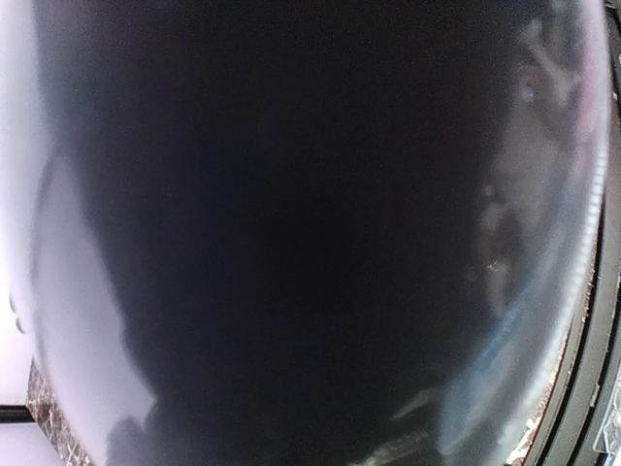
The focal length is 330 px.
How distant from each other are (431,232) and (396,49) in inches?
7.66

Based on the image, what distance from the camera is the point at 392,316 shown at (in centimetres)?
29.7

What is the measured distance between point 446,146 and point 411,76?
81mm

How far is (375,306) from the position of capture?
29.4cm

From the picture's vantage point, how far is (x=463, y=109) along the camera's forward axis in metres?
0.320

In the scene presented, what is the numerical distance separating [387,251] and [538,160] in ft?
0.877

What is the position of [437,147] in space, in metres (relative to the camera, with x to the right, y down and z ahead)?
(0.136, -0.088, 0.311)

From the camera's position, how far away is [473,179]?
325 millimetres

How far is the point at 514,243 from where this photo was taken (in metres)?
0.345

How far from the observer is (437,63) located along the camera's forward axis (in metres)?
0.309

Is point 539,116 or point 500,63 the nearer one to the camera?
point 500,63

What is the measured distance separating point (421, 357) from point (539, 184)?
27.3 cm

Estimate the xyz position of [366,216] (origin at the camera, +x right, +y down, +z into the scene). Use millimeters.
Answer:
(58, -17, 297)

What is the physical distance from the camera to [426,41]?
0.306m

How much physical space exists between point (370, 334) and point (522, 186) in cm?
26.7

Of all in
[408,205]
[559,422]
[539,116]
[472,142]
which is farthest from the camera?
[539,116]

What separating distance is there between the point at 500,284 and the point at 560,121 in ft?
0.863

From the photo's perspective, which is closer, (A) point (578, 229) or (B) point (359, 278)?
(B) point (359, 278)

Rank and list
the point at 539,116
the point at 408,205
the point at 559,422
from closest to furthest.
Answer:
1. the point at 559,422
2. the point at 408,205
3. the point at 539,116

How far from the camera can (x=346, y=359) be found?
294 mm

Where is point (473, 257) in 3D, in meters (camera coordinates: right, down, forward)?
(0.183, 0.025, 0.324)

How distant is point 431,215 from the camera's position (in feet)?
1.006

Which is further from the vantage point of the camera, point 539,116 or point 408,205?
point 539,116
